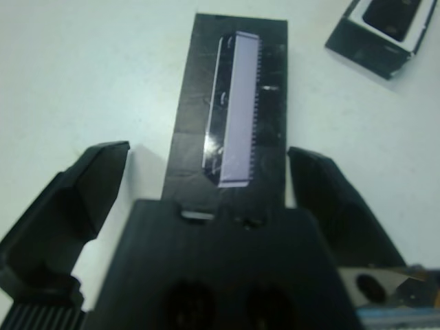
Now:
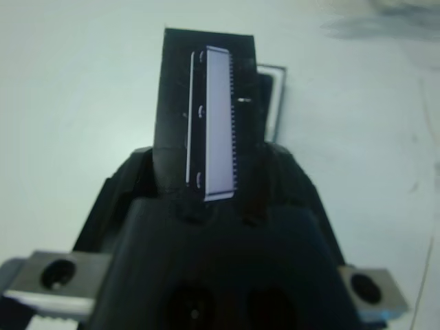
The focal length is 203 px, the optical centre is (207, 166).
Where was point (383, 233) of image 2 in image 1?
out of view
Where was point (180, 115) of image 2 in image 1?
moved
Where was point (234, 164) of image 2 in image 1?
moved
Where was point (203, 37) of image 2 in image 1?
moved
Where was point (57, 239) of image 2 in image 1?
[67, 57]
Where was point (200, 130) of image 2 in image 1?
moved
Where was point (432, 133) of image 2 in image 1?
out of view
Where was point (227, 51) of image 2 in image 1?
moved
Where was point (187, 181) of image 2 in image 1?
moved
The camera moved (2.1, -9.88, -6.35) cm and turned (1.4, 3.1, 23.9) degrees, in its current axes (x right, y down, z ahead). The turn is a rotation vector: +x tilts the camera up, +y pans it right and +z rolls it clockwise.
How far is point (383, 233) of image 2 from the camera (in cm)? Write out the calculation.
Match in image 1: out of view, so can't triangulate
Depth by eye: about 17.8 cm
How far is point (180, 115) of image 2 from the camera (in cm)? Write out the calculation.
Match in image 1: it moved, so can't triangulate
Depth by eye: about 10.2 cm
